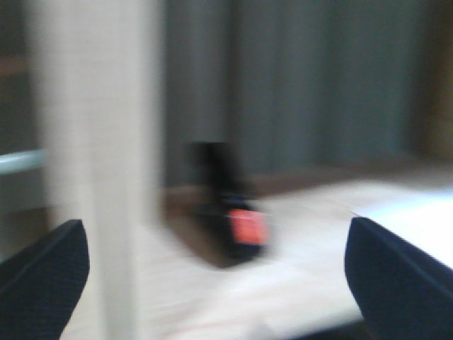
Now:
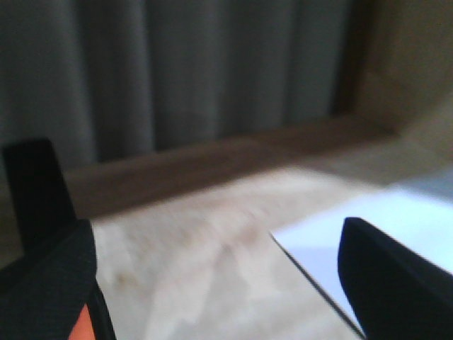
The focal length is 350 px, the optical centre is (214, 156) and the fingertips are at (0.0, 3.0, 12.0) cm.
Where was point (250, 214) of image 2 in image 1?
[334, 202]
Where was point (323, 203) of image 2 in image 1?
[390, 198]
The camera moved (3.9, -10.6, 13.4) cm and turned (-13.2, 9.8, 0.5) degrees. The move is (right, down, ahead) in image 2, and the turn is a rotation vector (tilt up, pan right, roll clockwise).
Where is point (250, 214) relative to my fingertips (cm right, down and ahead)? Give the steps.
In image 1: (334, 202)
Lens distortion: small
Without the rotation = (334, 202) rotated by (13.2, -9.8, -0.5) degrees = (270, 120)
Shift in y = 120 − 214 = -94 px
Pixels from centre = 120 − 156 = -36 px
Depth = (focal length × move down − pixels from centre × move ahead) ÷ shift = (350 × (-10.6) − (-36) × 13.4) ÷ (-94) = (-3710 − (-482.4)) ÷ (-94) = -3227.6 ÷ (-94) = 34.3 cm
Right of the camera = (x − centre x) × depth ÷ focal length = (250 − 214) × 34.3 ÷ 350 = 3.5 cm
Down from the camera = (y − centre y) × depth ÷ focal length = (214 − 156) × 34.3 ÷ 350 = 5.7 cm
From the fingertips = (right, down, depth) − fingertips = (3.5, 5.7, 34.3) − (0.0, 3.0, 12.0) = (3.5, 2.7, 22.3) cm
Would closing now pinch that exact spot? no
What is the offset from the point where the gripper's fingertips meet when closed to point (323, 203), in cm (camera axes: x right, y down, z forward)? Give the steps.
In image 1: (390, 198)
Lens distortion: small
Without the rotation = (390, 198) rotated by (13.2, -9.8, -0.5) degrees = (320, 116)
Shift in y = 116 − 203 = -87 px
Pixels from centre = 116 − 156 = -40 px
Depth = (focal length × move down − pixels from centre × move ahead) ÷ shift = (350 × (-10.6) − (-40) × 13.4) ÷ (-87) = (-3710 − (-536)) ÷ (-87) = -3174 ÷ (-87) = 36.5 cm
Right of the camera = (x − centre x) × depth ÷ focal length = (323 − 214) × 36.5 ÷ 350 = 11.4 cm
Down from the camera = (y − centre y) × depth ÷ focal length = (203 − 156) × 36.5 ÷ 350 = 4.9 cm
From the fingertips = (right, down, depth) − fingertips = (11.4, 4.9, 36.5) − (0.0, 3.0, 12.0) = (11.4, 1.9, 24.5) cm
Would closing now pinch that exact spot? no
